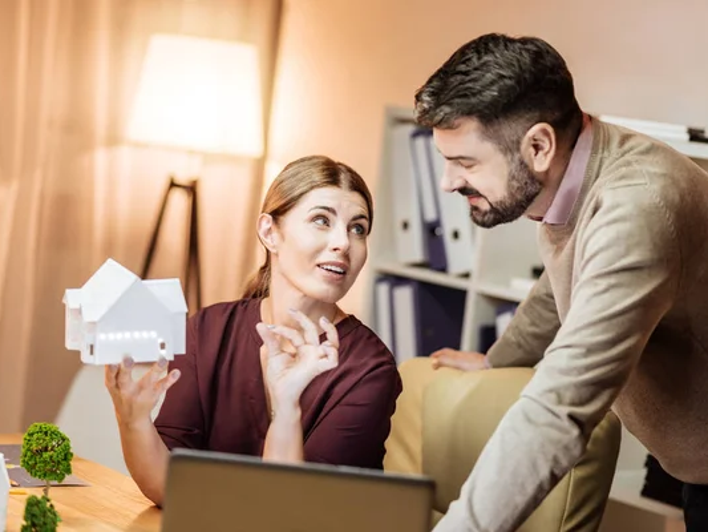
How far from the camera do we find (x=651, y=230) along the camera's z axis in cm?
164

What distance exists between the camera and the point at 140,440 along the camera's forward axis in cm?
200

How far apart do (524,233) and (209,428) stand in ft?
4.00

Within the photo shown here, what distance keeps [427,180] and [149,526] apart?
5.43 feet

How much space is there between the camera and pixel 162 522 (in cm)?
128

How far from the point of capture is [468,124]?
178 centimetres

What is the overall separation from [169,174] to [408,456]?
186 cm

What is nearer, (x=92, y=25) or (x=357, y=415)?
(x=357, y=415)

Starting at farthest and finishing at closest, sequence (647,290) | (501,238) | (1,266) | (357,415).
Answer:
1. (1,266)
2. (501,238)
3. (357,415)
4. (647,290)

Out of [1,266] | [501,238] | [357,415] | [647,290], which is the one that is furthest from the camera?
[1,266]

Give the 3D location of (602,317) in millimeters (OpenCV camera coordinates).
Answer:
(314, 65, 1591)

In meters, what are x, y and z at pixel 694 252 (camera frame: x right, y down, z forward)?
(0.47, -0.02, 1.75)

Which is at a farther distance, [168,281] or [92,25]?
[92,25]

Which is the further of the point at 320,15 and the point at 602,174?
the point at 320,15

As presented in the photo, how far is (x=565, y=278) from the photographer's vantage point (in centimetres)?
190

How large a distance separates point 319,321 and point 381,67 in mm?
2068

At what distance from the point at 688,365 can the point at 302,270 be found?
67cm

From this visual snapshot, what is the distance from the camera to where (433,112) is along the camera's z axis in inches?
70.9

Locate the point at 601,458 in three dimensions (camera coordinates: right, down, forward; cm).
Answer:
(41, 32, 210)

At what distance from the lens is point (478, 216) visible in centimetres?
184

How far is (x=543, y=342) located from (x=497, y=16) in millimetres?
1450

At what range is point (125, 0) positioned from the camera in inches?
159

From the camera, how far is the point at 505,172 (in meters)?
1.79
